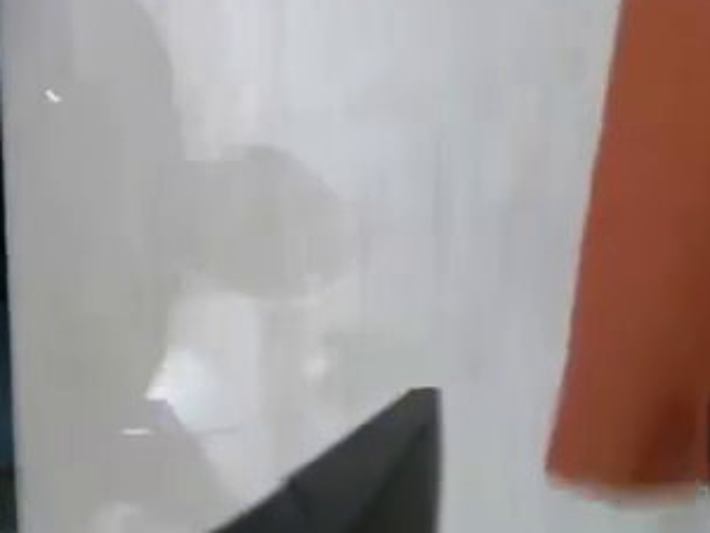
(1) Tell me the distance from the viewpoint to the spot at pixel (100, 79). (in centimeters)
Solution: around 29.8 centimeters
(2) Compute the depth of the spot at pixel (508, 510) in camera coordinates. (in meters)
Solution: around 0.172 meters
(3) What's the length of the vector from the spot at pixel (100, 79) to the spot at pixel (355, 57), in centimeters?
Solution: around 12.5 centimeters
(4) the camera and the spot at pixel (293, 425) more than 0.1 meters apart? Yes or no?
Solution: yes
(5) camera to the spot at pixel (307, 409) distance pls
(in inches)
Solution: around 8.6 inches
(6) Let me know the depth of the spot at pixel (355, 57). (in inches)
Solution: around 8.3 inches
